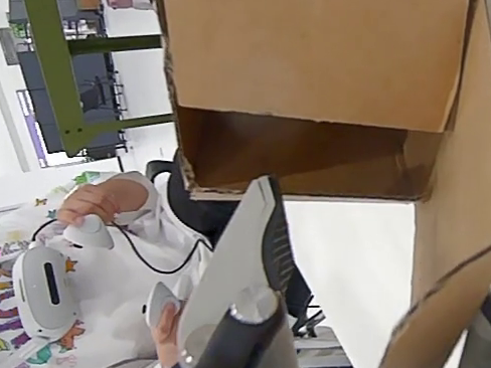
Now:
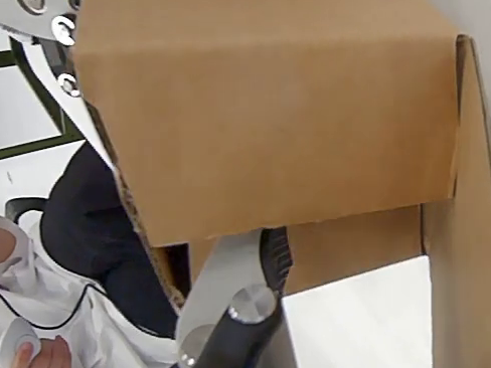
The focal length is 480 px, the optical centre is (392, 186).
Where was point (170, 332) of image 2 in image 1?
hidden
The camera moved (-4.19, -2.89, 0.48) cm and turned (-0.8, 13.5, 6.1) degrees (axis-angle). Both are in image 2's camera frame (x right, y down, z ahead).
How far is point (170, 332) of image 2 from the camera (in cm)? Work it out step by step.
Match in image 1: hidden, so can't triangulate
Depth ≈ 77.2 cm
